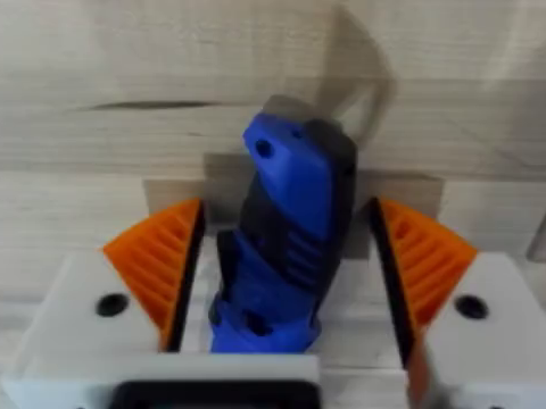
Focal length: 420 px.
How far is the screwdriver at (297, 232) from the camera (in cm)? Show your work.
Physical size: about 4.4 cm
Endpoints: (238, 222), (344, 241)
Apparent size = sqrt((344 - 238)^2 + (241 - 222)^2) = 108 px
Depth = focal length * physical size / apparent size = 420 * 4.4 / 108 = 17.1 cm
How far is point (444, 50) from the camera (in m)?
0.163
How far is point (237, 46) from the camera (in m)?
0.165
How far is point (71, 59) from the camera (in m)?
0.170
